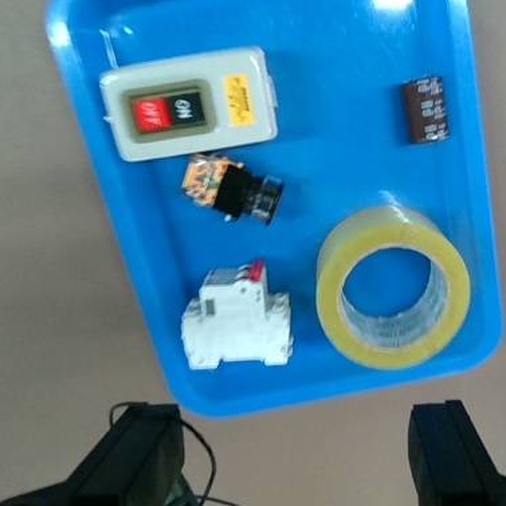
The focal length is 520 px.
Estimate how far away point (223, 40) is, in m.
0.354
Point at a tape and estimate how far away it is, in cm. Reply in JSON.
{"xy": [407, 338], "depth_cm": 39.0}
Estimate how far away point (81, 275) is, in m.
0.402
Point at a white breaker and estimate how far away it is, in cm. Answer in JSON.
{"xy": [236, 321], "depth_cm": 38.2}
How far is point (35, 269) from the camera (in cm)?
39.9
